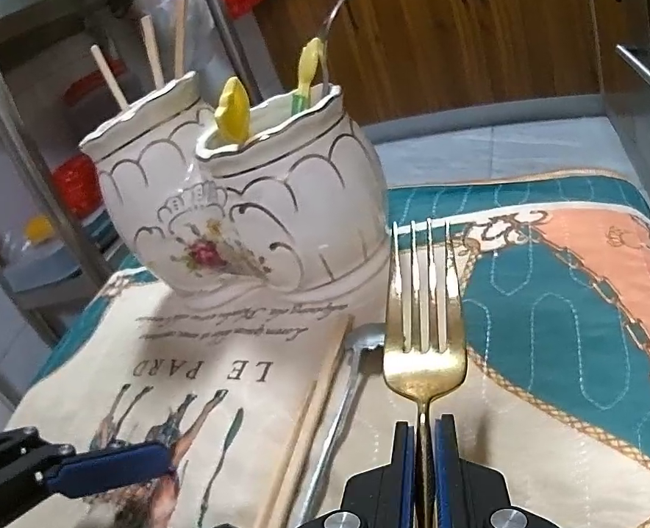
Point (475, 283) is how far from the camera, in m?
The depth is 0.208 m.

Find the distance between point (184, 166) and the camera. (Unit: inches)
Its depth is about 9.2 in.

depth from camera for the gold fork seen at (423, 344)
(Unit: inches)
5.6 in, roughly.

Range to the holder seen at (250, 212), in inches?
Around 8.2 in.

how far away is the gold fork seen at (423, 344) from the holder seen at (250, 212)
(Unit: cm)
~10.7 cm

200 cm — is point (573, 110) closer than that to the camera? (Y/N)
Y

